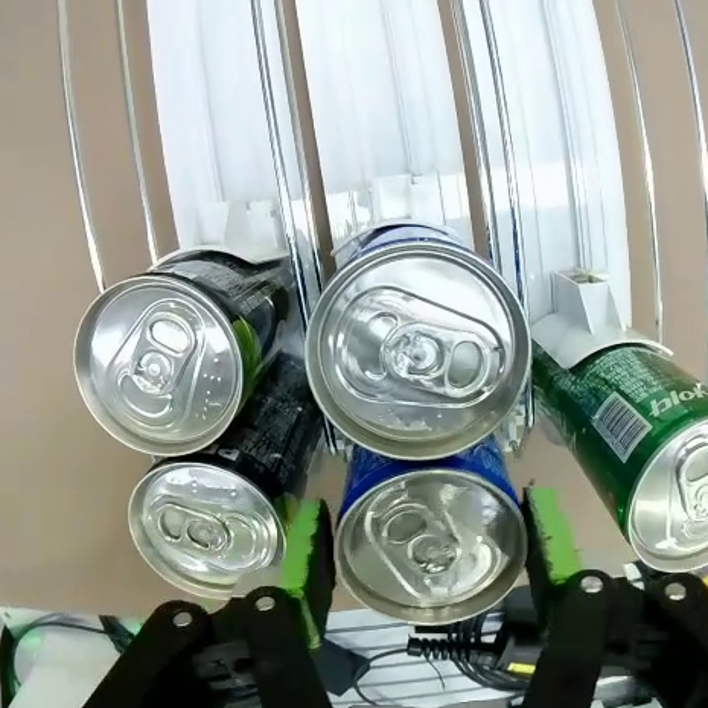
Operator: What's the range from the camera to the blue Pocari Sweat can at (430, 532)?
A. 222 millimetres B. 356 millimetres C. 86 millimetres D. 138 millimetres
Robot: D.
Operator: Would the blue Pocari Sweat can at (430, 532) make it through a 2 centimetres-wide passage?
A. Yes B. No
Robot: B.
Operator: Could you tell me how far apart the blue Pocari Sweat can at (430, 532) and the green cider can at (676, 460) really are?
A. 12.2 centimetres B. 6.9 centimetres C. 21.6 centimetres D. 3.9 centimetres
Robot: B.
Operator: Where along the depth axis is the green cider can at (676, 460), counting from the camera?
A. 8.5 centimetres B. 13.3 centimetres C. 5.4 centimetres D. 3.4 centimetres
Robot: B.
